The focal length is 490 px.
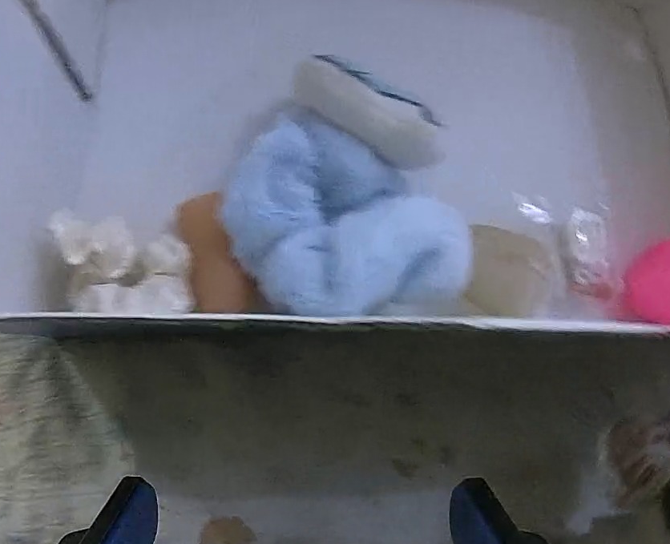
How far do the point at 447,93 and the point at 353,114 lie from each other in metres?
0.076

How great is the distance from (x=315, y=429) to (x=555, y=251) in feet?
0.445

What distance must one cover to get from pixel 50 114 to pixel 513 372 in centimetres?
21.0

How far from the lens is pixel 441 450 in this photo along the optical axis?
6.87 inches

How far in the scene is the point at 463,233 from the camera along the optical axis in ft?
0.514

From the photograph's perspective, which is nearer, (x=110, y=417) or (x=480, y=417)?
(x=110, y=417)

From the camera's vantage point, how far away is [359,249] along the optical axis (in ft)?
0.474

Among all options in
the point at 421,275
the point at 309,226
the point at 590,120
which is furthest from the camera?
the point at 590,120

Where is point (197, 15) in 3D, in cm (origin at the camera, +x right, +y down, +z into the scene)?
(-6.5, -13.0, 21.6)

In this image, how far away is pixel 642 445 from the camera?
0.612 feet

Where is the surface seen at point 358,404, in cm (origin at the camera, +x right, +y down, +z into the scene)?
(0.9, 4.9, 17.8)

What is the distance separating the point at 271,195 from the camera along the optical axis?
6.60 inches

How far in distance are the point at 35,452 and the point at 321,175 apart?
0.485ft

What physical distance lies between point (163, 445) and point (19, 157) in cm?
11.4

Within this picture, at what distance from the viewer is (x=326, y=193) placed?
0.176 meters

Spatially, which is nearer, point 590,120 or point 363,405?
point 363,405

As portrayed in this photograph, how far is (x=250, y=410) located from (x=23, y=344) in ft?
0.313

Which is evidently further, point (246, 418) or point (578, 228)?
point (578, 228)

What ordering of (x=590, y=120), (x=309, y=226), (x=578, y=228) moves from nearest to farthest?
(x=309, y=226), (x=578, y=228), (x=590, y=120)

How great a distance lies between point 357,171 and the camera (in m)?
0.174

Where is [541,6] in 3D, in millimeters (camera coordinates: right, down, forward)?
(123, -162, 246)

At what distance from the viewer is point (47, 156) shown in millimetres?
160

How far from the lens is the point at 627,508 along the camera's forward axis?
0.172 metres
